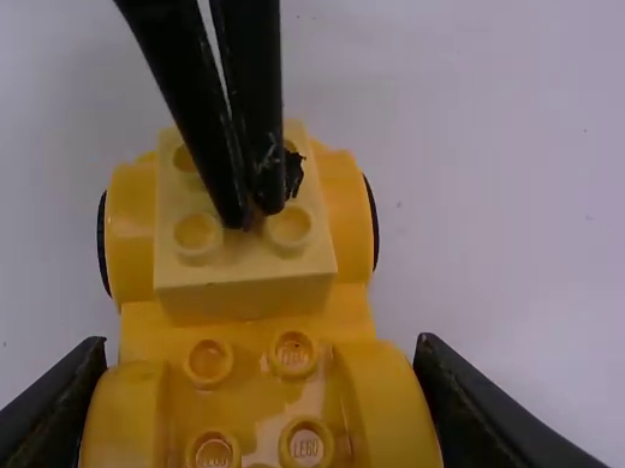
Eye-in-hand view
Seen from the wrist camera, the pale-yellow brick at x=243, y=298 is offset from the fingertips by 4 mm to the left.
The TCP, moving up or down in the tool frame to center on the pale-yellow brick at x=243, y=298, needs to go 18 mm up.
